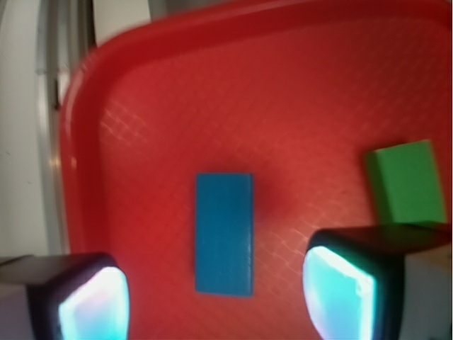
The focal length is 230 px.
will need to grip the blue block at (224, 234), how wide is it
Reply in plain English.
Best guess: 0.029 m.

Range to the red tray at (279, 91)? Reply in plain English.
The red tray at (279, 91) sits about 0.128 m away.

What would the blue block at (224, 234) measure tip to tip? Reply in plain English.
Estimated 0.061 m.

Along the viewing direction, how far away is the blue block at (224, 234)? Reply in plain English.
About 0.119 m from the camera.

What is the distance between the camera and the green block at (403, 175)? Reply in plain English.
0.108 m.

